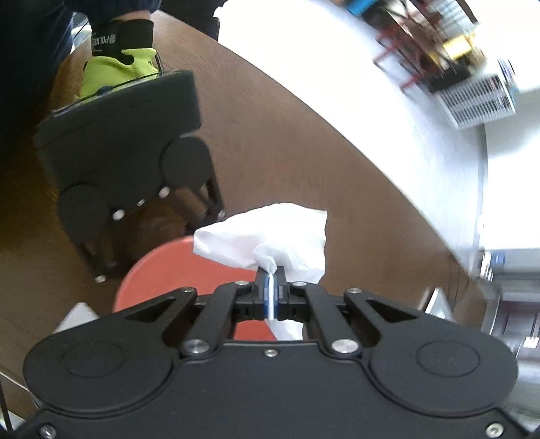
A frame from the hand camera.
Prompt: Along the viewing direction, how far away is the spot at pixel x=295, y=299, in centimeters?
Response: 10.4 cm.

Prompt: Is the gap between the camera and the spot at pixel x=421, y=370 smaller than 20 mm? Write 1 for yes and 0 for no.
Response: 0

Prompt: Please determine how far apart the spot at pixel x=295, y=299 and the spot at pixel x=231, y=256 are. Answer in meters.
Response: 0.054 m.

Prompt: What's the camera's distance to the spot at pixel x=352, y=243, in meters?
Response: 0.378 m.

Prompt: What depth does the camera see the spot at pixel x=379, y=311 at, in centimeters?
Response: 8.2 cm.

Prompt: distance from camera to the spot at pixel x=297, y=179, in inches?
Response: 13.4 in.

